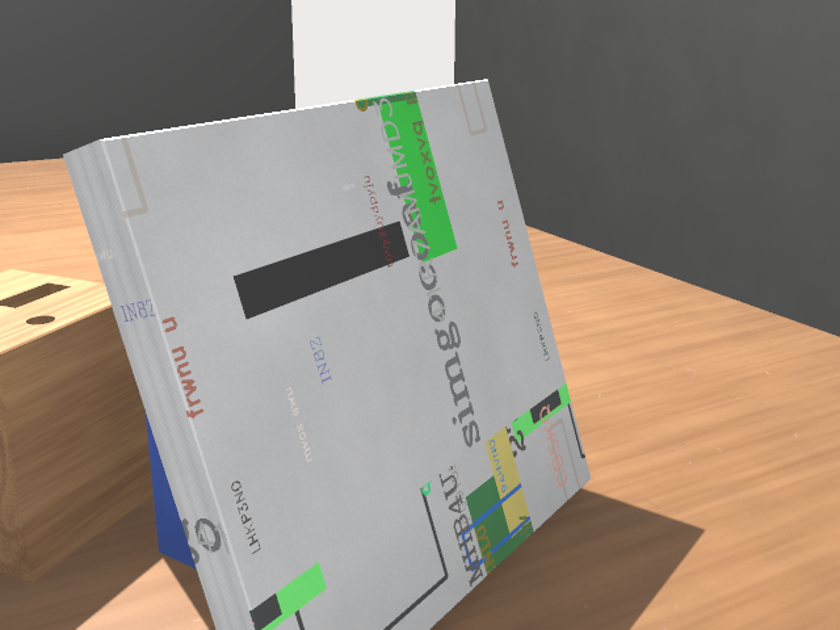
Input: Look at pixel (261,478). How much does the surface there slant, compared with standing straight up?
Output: About 19°.
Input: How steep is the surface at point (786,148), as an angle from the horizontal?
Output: About 90°.
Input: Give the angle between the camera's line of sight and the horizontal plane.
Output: About 19°.
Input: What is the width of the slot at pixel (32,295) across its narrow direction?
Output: About 10 millimetres.
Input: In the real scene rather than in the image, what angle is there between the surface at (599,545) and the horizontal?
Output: About 0°.
